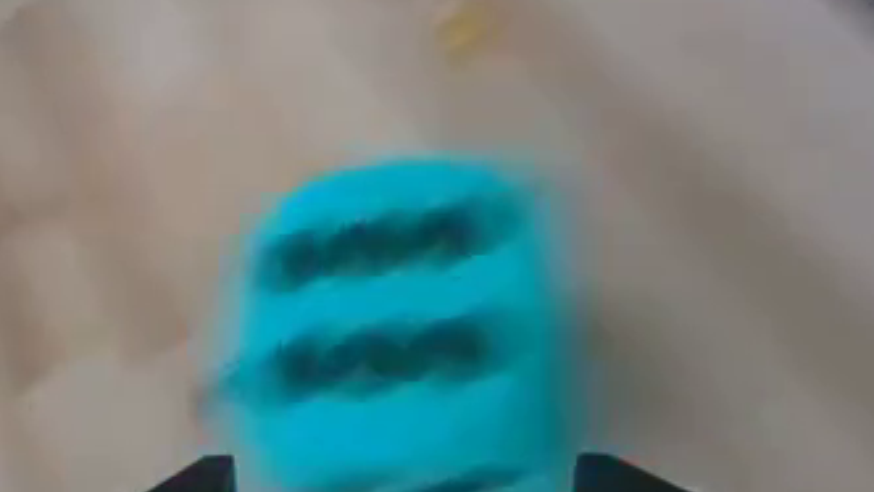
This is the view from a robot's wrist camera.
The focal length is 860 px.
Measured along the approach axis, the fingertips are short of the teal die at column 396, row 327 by 0.09 meters.
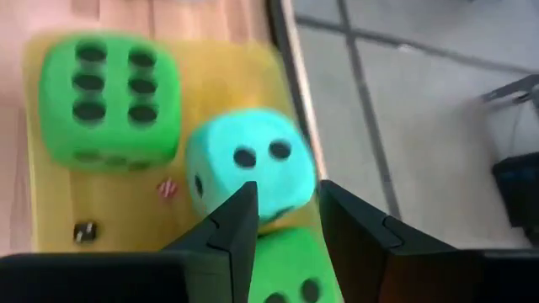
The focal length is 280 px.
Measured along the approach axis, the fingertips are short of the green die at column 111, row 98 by 0.07 meters.
